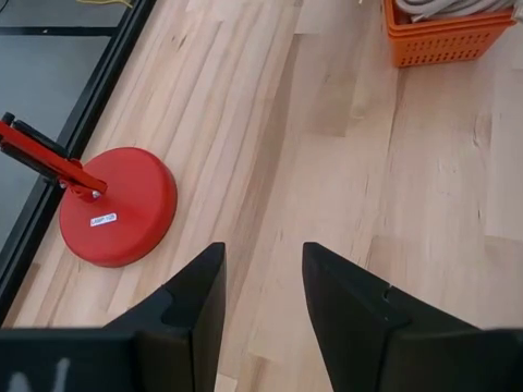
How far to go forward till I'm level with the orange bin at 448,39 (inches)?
11.6 in
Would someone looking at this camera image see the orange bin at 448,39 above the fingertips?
yes
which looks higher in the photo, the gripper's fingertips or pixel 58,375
the gripper's fingertips
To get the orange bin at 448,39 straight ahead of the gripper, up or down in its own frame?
up
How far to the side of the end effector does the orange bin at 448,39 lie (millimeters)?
206 mm right
